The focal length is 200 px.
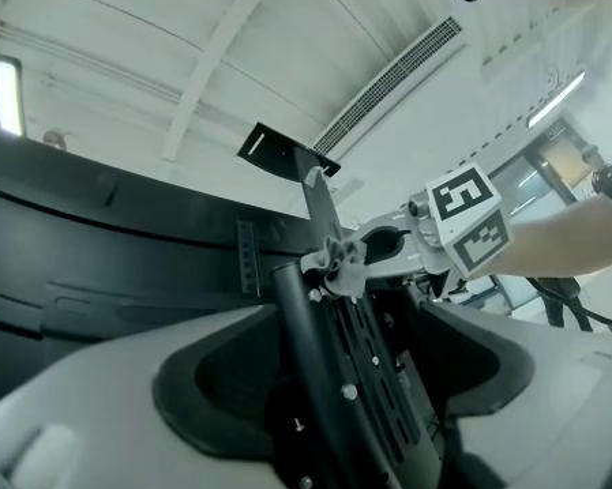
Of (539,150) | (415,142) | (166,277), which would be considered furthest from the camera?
(539,150)

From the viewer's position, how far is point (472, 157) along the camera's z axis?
7.939 feet

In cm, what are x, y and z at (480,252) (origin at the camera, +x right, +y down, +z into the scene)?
(15.8, 1.4, 15.0)

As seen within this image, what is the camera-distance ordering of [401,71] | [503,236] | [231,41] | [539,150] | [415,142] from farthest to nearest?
[539,150] > [415,142] > [401,71] > [231,41] > [503,236]

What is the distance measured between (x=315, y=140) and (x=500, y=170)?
3.47 meters

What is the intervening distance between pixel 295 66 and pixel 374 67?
23.75 inches

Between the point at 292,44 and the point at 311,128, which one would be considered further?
the point at 311,128

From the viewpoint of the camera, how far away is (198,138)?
4.727 feet

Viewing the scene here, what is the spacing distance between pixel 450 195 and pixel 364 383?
0.24 m

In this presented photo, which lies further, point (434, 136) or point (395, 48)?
point (434, 136)

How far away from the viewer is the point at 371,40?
92.6cm

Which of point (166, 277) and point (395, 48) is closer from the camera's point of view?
point (166, 277)

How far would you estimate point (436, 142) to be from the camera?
6.585 ft

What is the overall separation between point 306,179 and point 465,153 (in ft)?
10.91

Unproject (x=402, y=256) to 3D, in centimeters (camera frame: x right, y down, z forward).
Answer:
(9.9, 1.5, 20.0)

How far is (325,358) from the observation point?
18.2cm

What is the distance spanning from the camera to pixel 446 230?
0.15 meters

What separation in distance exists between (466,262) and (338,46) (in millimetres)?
1541

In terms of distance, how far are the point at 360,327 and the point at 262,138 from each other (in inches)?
16.53

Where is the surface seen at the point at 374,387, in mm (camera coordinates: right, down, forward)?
(79, 189, 239)

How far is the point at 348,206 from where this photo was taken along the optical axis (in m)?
2.81

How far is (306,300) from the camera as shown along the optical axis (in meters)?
0.20

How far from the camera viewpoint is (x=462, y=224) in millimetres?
140
